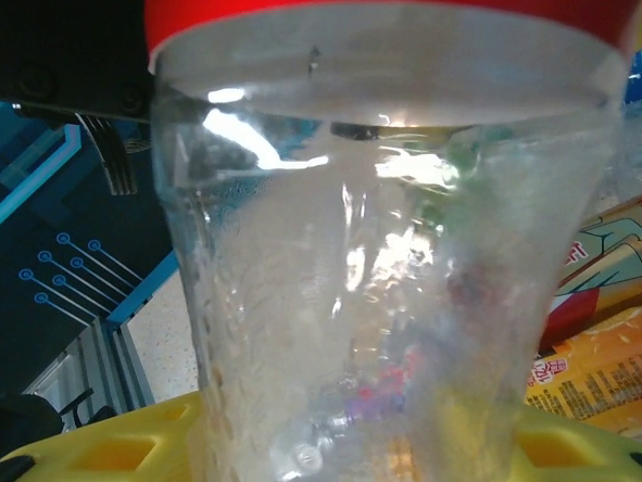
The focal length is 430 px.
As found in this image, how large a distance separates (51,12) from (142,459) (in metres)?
0.074

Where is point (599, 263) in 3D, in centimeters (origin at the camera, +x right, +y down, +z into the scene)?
(16.0, 1.3, 24.3)

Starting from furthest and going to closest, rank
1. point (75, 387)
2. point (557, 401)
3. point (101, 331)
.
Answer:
point (101, 331), point (75, 387), point (557, 401)

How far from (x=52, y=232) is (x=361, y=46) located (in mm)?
677

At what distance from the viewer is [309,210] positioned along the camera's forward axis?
61mm

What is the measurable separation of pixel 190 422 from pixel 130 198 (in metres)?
0.653

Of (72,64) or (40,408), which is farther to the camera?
(40,408)

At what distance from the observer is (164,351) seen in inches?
20.73

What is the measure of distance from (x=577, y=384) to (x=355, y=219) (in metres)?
0.213

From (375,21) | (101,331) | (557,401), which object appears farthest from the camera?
(101,331)

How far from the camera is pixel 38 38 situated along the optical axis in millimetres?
70

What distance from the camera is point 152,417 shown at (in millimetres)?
74

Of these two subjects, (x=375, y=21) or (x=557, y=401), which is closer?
(x=375, y=21)

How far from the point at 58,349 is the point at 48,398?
0.296ft

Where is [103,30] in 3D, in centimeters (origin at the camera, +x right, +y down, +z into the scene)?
(-3.8, -3.6, 7.4)

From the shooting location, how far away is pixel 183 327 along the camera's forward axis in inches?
21.15

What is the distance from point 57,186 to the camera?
1.961ft

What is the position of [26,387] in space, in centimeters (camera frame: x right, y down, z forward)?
(-47.0, 23.3, 66.5)

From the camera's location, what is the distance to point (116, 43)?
7.6cm

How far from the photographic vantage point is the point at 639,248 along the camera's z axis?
23.8 centimetres

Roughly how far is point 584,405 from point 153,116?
0.769 ft

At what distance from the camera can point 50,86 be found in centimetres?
6.9

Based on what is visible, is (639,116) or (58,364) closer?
(639,116)
